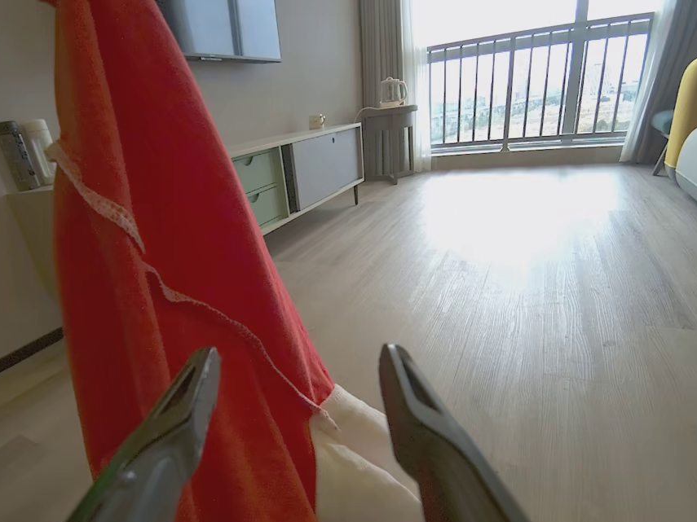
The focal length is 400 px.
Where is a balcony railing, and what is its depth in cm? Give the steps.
Position in the image: (551, 96)
Edges: (539, 28), (546, 143)
Size in the image = sqrt((546 - 539)^2 + (143 - 28)^2) = 115 px
Actual size: about 80.2 cm
Depth = focal length * actual size / size in the image = 400 * 80.2 / 115 = 279.0 cm
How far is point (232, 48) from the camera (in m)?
1.81
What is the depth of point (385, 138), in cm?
303.2
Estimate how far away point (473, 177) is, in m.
2.86
